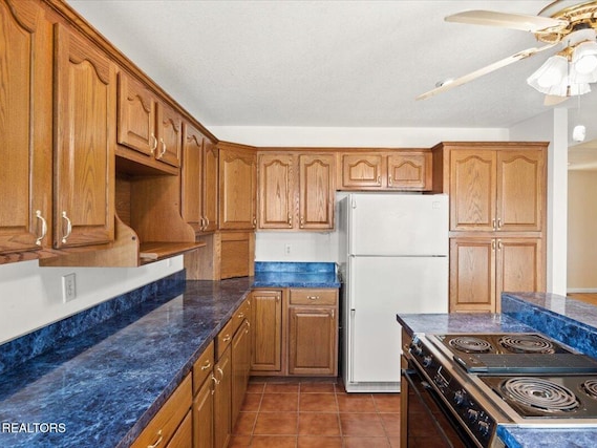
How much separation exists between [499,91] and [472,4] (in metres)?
1.28

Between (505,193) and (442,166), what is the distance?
1.91 ft

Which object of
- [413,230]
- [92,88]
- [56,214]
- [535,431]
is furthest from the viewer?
[413,230]

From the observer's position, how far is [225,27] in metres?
1.73

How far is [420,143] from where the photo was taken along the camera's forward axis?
3.53 m

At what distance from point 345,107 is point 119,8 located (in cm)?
179

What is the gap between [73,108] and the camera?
121cm

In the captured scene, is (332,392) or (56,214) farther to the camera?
(332,392)

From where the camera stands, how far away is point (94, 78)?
4.41ft

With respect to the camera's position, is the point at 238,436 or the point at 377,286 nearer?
the point at 238,436

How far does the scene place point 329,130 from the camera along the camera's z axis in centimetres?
354

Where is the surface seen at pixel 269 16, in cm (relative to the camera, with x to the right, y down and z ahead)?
(-14, -98, 163)

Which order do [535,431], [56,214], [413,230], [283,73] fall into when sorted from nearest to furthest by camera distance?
[535,431] < [56,214] < [283,73] < [413,230]

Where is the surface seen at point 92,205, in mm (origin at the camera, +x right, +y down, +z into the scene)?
(-777, -71, 1324)

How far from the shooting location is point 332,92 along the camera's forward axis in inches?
102

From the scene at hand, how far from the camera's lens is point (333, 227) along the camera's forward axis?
10.9ft

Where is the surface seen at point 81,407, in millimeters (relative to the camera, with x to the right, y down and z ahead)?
(-635, 538, 1026)

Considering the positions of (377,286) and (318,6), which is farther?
(377,286)

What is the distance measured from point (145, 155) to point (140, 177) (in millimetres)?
527

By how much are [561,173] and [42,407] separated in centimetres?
367

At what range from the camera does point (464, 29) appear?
5.65ft

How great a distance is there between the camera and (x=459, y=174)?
2978 mm

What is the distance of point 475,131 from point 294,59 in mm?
2372
